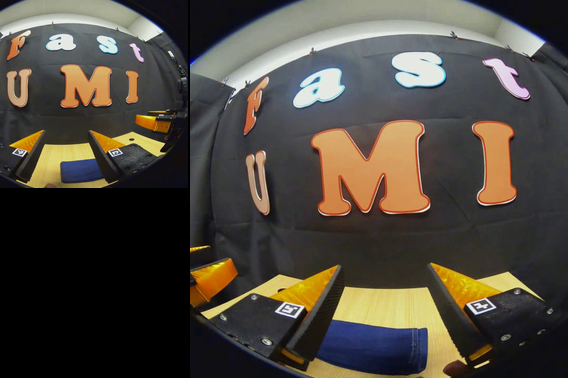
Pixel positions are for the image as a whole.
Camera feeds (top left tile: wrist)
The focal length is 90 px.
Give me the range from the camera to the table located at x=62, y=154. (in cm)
Approximately 44.8cm
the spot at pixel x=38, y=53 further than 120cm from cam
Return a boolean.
False
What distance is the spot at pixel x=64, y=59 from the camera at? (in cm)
Approximately 54.0cm
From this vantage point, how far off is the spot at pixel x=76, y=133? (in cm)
Approximately 60.1cm
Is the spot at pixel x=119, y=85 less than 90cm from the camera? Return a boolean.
True
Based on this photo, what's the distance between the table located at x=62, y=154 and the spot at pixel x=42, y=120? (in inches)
Approximately 13.7in
